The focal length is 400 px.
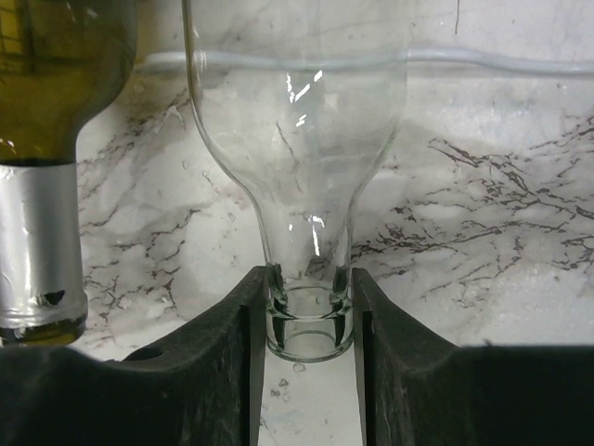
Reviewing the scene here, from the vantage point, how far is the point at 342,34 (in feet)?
0.486

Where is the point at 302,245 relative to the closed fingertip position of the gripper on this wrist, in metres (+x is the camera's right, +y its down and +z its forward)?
(-0.004, -0.011, 0.001)

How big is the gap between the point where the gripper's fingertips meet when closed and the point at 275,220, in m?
0.026

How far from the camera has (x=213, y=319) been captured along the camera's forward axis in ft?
0.319

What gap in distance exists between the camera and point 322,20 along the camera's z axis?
0.149 metres

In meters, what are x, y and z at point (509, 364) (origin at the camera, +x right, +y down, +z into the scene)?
(0.018, 0.012, 0.032)

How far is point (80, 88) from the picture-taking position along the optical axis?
0.137 m

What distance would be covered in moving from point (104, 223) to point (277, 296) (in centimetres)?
10.5

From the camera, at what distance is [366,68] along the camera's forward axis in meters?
0.149

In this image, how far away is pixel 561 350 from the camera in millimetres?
33

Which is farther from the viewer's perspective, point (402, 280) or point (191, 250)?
point (191, 250)

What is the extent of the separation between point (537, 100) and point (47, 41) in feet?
0.535

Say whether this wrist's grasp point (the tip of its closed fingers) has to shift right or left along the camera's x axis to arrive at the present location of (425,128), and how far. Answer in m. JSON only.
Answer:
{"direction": "right", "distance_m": 0.044}

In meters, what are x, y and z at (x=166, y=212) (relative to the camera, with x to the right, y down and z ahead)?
(-0.060, -0.005, 0.190)

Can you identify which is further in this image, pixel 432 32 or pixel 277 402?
pixel 277 402

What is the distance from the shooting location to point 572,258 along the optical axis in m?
0.148

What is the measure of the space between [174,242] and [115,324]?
0.187 ft

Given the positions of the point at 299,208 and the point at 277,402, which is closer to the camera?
the point at 299,208

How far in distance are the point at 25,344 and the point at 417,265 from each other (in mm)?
150

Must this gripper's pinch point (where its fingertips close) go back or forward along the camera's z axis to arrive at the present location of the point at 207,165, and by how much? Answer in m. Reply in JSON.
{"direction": "forward", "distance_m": 0.032}

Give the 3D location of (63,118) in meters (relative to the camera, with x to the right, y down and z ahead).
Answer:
(-0.078, -0.035, 0.140)

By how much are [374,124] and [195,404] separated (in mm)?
119

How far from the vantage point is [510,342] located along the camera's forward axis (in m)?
0.160

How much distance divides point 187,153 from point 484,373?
16.7 centimetres

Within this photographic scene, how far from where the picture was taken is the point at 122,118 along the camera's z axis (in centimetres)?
18.8
